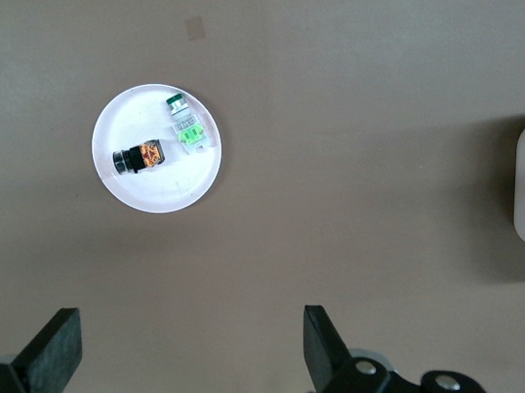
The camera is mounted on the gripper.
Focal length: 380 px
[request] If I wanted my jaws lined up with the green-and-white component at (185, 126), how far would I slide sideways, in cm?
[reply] 3.5 centimetres to the left.
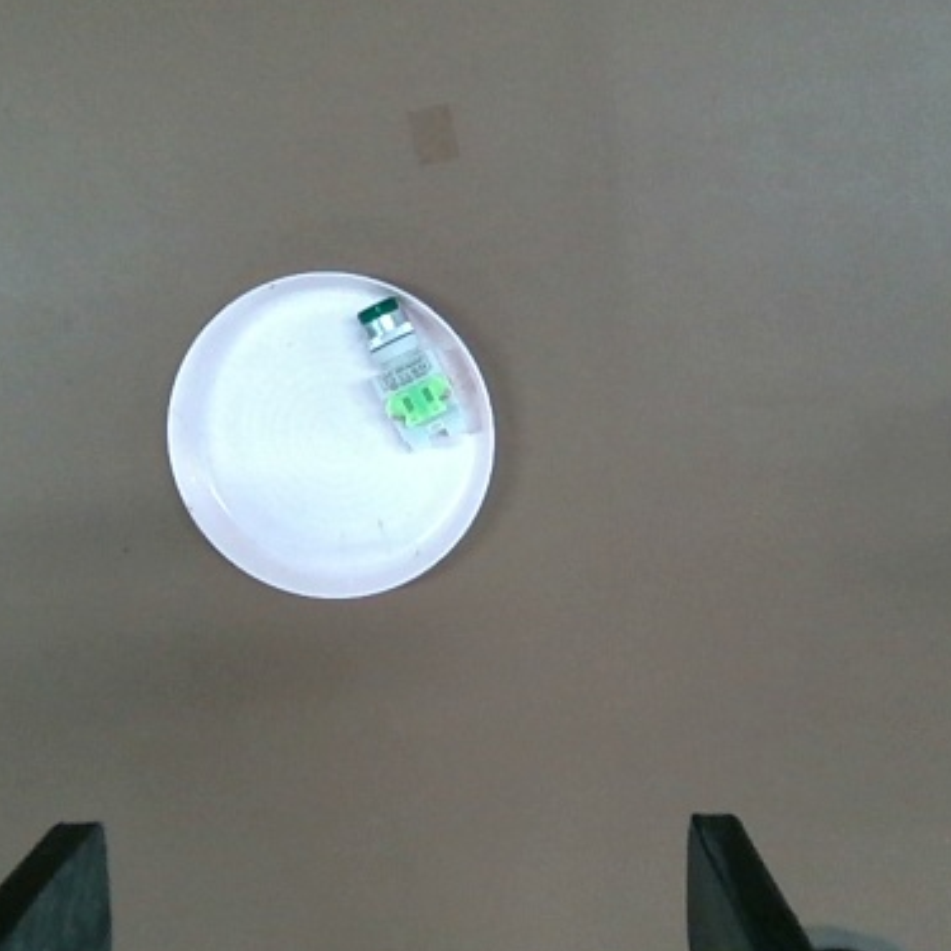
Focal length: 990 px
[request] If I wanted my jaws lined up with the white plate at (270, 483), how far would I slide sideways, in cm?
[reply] 10.4 centimetres to the left.
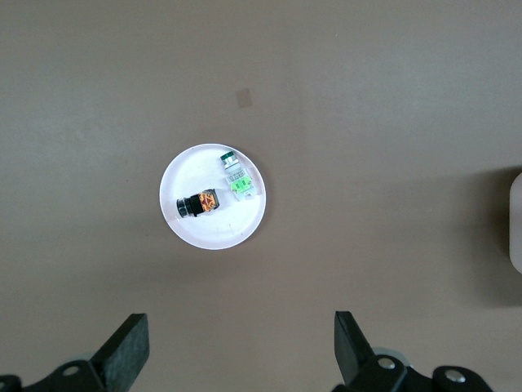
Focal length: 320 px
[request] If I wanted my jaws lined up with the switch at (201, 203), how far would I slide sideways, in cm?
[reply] 9.6 centimetres to the left.
